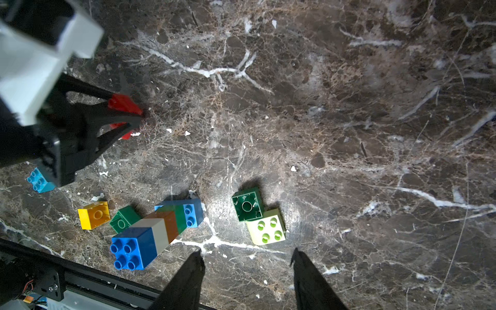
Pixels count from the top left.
Input: Viewed from the camera, which direction does the dark green brick at (x=247, y=199) move if it trades places with the blue lego brick at (x=133, y=248): left or right?
Output: Left.
Input: If you cut out the dark green brick at (x=247, y=199) and the blue lego brick at (x=133, y=248) and pasted them in a row keeping their left-to-right order, which would be leftmost, the dark green brick at (x=247, y=199) or the blue lego brick at (x=133, y=248)?
Output: The blue lego brick.
Input: With a gradient filter shading the upper part of the frame, which of the dark green brick at (x=247, y=199) or the blue lego brick at (x=133, y=248) receives heavier shading?
Output: The dark green brick.
Input: In a top-to-bottom list of what's in the photo, would the dark green brick at (x=247, y=199) be placed after the blue lego brick at (x=133, y=248)?
Output: No.
